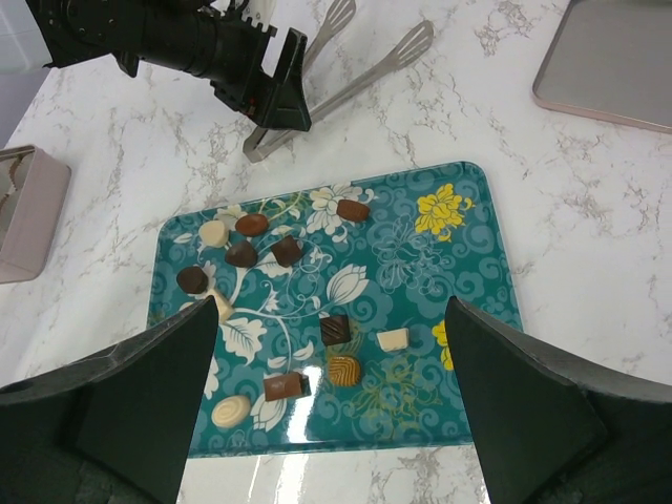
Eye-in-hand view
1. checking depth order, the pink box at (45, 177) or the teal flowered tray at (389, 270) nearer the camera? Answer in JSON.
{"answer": "teal flowered tray"}
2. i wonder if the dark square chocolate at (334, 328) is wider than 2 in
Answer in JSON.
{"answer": false}
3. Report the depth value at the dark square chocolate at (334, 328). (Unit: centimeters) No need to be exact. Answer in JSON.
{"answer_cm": 39}
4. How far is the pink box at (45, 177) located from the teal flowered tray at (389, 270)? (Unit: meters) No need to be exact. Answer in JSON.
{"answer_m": 0.49}
